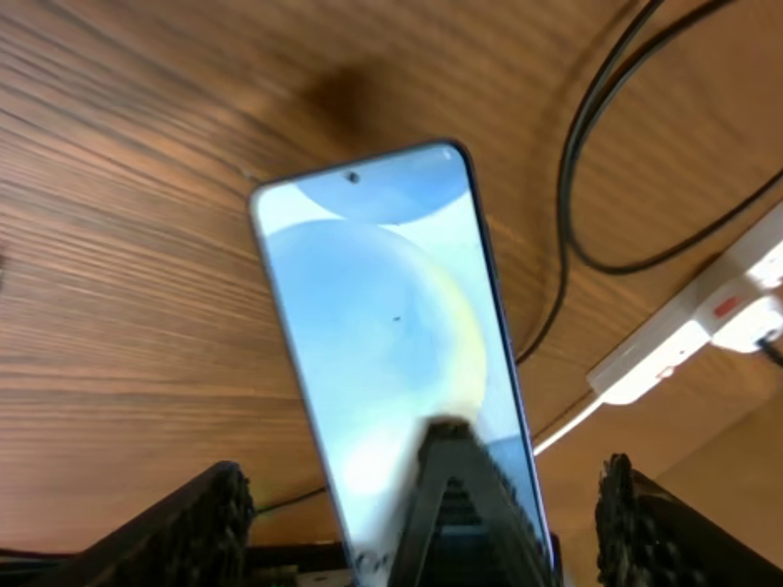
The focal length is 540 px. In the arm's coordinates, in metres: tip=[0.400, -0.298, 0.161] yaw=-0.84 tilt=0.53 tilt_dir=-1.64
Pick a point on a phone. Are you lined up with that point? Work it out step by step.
Phone: at (369, 226)
Going straight down, the gripper lands at: (261, 83)
Error right in the image ≈ 0.017 m
Error up in the image ≈ -0.020 m
Image right, in the arm's axes = (cos(yaw), sin(yaw)) = (cos(-0.84), sin(-0.84)) = (0.667, -0.745)
Image up, in the arm's axes = (-sin(yaw), cos(yaw)) = (0.745, 0.667)
Move = error right · image right + error up · image up = 0.017 · (0.667, -0.745) + (-0.020) · (0.745, 0.667) = (-0.004, -0.026) m
Goal = tip + move = (0.400, -0.298) + (-0.004, -0.026) = (0.396, -0.324) m
Distance to move = √((-0.004)² + (-0.026)²) = 0.026 m
Lined up (within 0.02 m)? 0.026 ≥ 0.02, so no
